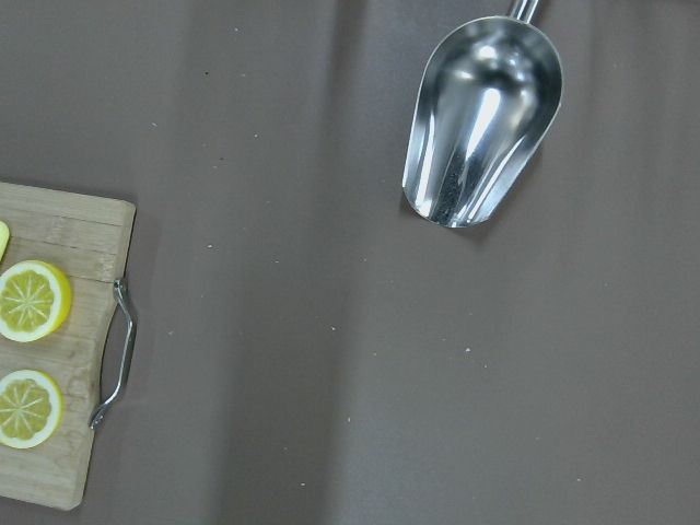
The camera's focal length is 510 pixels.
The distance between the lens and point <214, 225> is 40 cm.
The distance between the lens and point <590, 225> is 38 cm.
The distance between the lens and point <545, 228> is 38 cm.
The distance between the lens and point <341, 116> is 40 cm.
